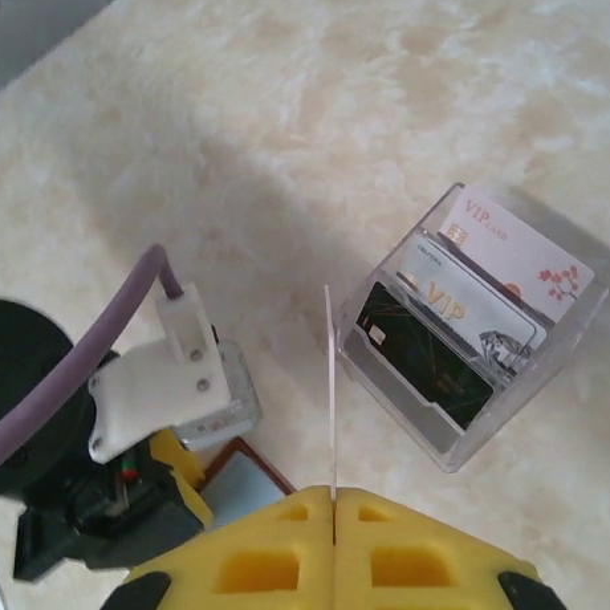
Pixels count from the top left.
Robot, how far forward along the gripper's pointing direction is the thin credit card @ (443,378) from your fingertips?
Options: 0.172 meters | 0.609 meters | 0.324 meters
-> 0.172 meters
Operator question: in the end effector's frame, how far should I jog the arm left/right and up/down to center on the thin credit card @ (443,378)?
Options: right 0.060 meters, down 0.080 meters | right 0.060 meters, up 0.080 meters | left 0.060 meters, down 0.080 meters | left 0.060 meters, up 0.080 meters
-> right 0.060 meters, down 0.080 meters
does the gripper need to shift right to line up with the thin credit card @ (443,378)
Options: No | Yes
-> Yes
